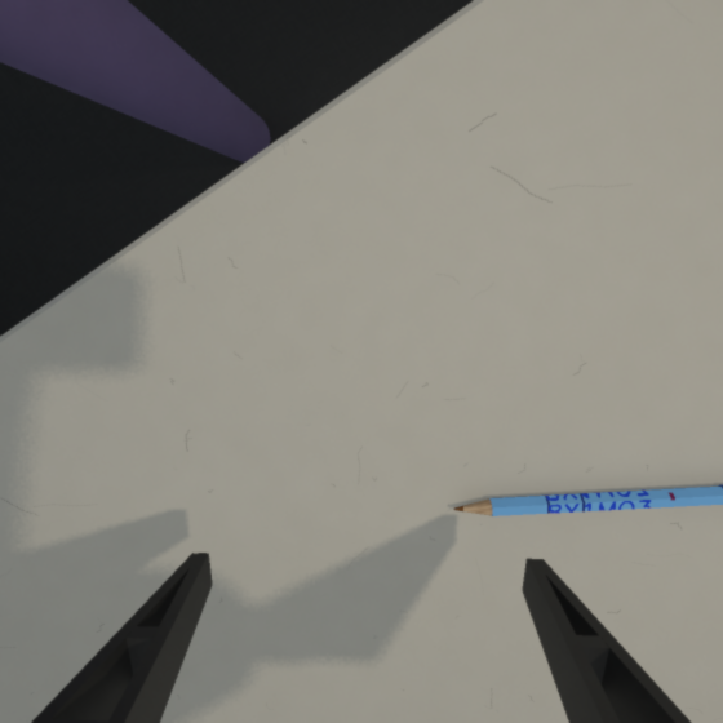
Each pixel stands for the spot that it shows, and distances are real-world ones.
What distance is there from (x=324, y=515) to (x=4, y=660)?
0.521 feet

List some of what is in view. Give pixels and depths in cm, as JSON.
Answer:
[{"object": "pencil", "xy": [597, 501], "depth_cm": 17.3}]

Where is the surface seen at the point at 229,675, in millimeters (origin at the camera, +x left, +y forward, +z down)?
(57, 209, 136)

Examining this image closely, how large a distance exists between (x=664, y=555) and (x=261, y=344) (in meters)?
0.172

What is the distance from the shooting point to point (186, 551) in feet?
0.626

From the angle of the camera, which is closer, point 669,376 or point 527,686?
point 669,376

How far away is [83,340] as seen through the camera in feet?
0.547

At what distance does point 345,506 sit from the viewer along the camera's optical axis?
0.601 ft

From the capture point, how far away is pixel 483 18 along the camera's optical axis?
137mm

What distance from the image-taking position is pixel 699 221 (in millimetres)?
151

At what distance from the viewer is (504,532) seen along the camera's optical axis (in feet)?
0.607

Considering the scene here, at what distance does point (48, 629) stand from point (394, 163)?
0.758 ft

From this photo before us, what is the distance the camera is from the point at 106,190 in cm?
95.7

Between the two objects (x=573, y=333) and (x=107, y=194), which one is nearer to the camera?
(x=573, y=333)

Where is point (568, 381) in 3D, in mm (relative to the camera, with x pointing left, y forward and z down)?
(-72, 167, 7)

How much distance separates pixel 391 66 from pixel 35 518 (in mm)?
205

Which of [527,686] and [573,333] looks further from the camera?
[527,686]

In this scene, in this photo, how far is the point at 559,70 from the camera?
0.459ft
